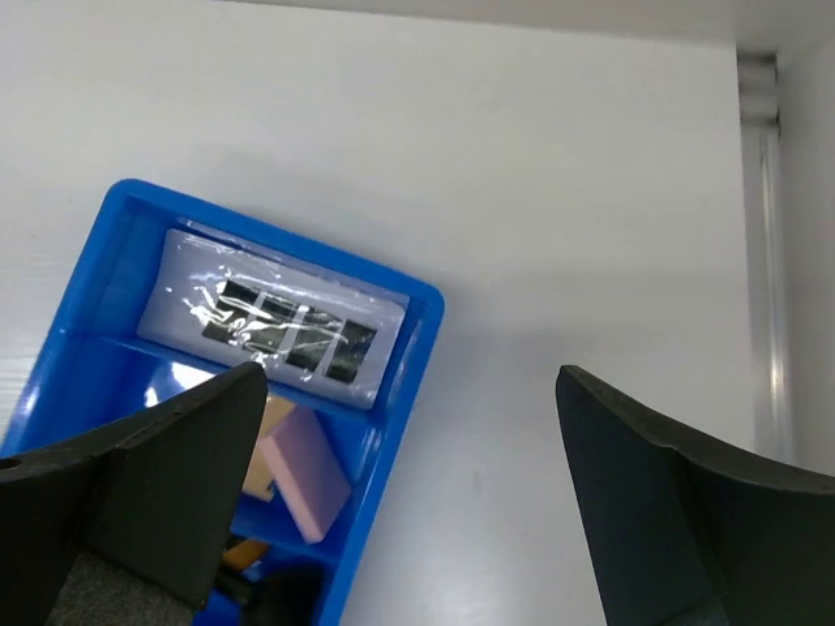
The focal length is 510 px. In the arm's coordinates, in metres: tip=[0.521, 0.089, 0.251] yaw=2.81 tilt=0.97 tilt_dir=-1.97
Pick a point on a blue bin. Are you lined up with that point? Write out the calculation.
Blue bin: at (94, 374)
Going straight down, the gripper lands at: (390, 366)
Offset right in the image ≈ -0.183 m
Offset up in the image ≈ -0.007 m
Image right, in the arm's axes = (cos(yaw), sin(yaw)) = (cos(2.81), sin(2.81)) = (-0.946, 0.326)
Image up, in the arm's axes = (-sin(yaw), cos(yaw)) = (-0.326, -0.946)
Move = offset right × image right + offset up × image up = -0.183 × (-0.946, 0.326) + (-0.007) × (-0.326, -0.946) = (0.175, -0.053) m
New position = tip + move = (0.521, 0.089) + (0.175, -0.053) = (0.696, 0.036) m
Distance to move = √(0.175² + (-0.053)²) = 0.183 m
Lined up (within 0.02 m)? 0.183 ≥ 0.02, so no
